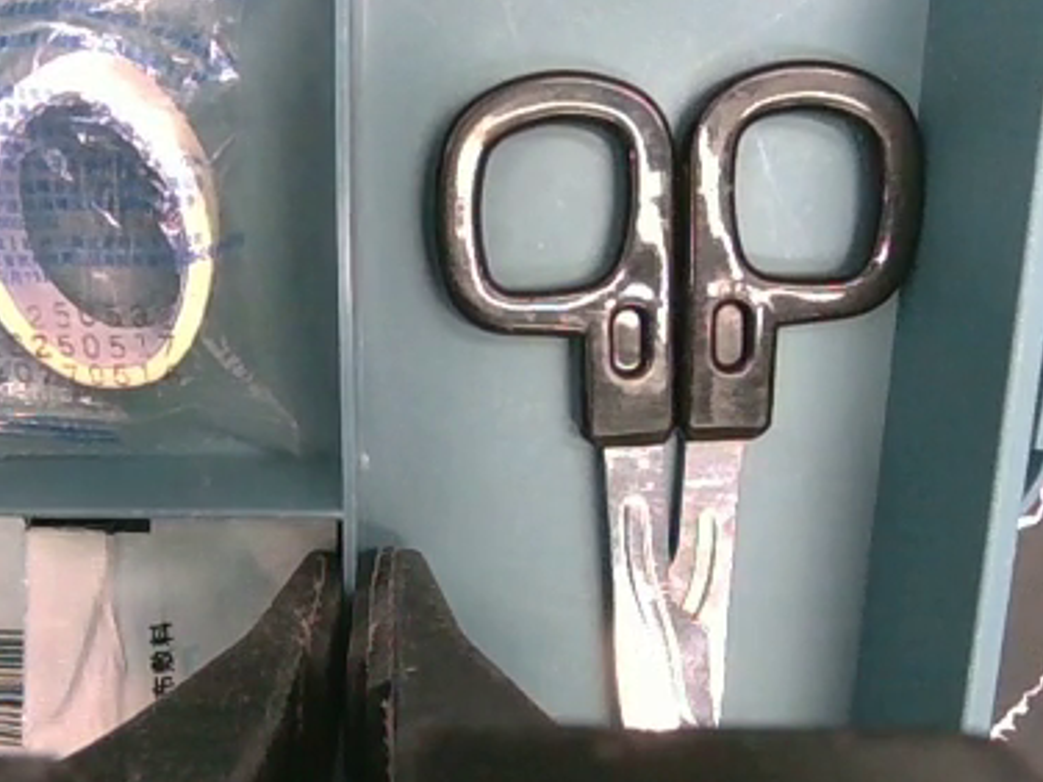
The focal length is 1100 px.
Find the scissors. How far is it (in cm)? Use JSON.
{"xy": [681, 323], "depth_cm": 13.9}
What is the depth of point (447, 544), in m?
0.15
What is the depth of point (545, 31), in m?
0.13
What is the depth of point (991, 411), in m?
0.13
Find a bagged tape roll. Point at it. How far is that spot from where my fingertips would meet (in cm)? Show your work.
Where the fingertips would meet: at (355, 568), depth ≈ 14.9 cm
Bagged tape roll: at (101, 101), depth ≈ 11.9 cm
Forward = object depth − fingertip depth = 11.9 − 14.9 = -3.0 cm
Right of the fingertips ≈ -2.6 cm
Down from the fingertips ≈ -5.5 cm
Total distance = √(forward² + right² + down²) = √((-3.0)² + (-2.6)² + (-5.5)²) = 6.8 cm
